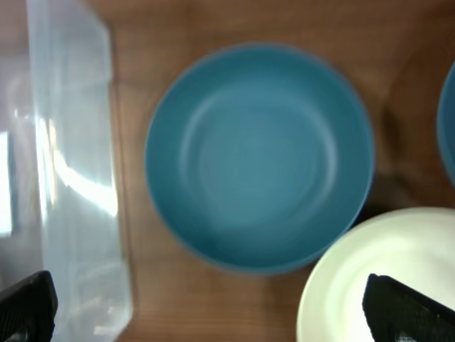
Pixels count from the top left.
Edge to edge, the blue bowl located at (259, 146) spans eight inches.
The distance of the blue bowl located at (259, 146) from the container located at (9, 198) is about twelve inches.
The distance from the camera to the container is fifteen inches.
